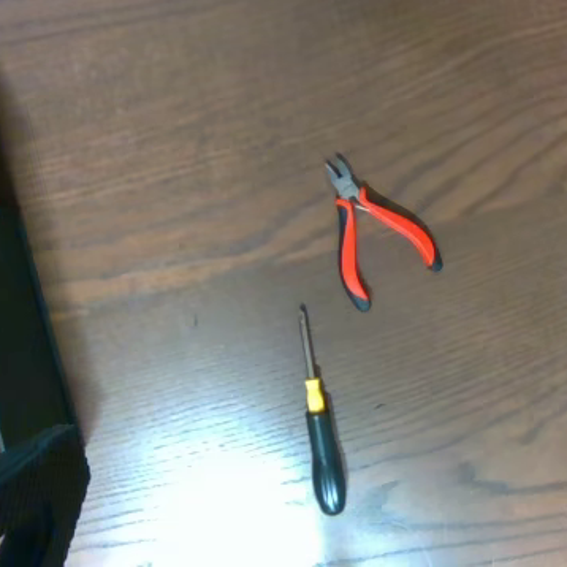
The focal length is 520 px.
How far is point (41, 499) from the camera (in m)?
0.08
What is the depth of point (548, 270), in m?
0.38
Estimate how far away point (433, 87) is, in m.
0.38
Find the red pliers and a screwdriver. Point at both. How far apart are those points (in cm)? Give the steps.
Red pliers: at (353, 192), depth: about 36.5 cm
Screwdriver: at (328, 466), depth: about 36.9 cm
Difference in the image plane: about 19.7 cm
Depth difference = 36.9 - 36.5 = 0.4 cm
Distance = sqrt(difference in the image plane^2 + depth difference^2) = sqrt(19.7^2 + 0.4^2) = 19.7 cm
